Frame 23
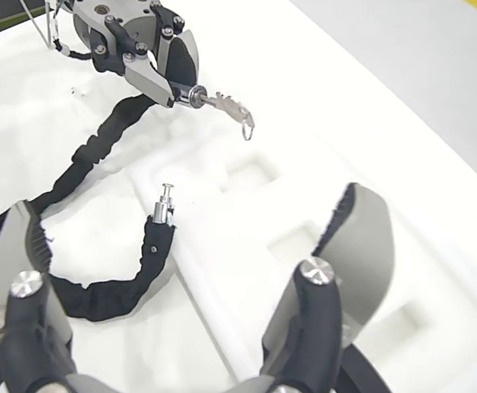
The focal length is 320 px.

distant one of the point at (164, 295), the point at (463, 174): The point at (463, 174)
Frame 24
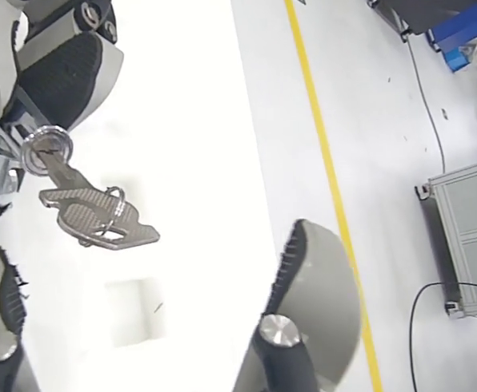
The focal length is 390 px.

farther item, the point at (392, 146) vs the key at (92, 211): The point at (392, 146)
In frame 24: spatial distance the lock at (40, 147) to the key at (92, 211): 3.2 cm
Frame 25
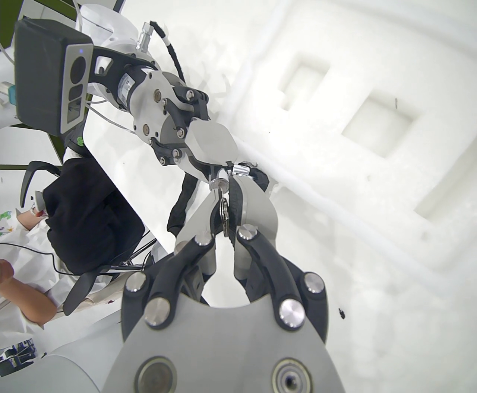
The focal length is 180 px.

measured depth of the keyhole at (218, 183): 15.2 cm
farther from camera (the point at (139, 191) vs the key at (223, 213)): The point at (139, 191)
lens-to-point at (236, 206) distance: 11.1 cm
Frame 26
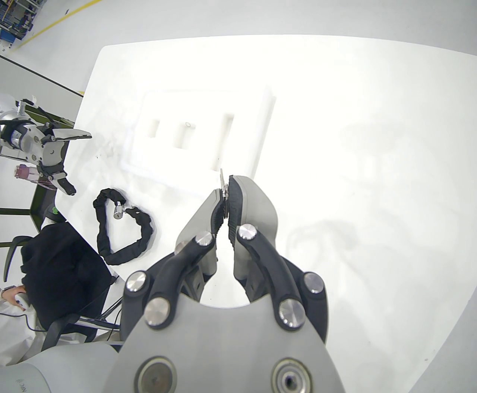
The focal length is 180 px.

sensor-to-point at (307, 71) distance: 27.7 cm
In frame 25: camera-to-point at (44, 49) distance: 8.9 cm
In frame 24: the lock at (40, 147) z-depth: 11.6 cm
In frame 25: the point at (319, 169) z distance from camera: 18.9 cm
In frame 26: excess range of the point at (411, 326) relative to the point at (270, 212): 10.2 cm
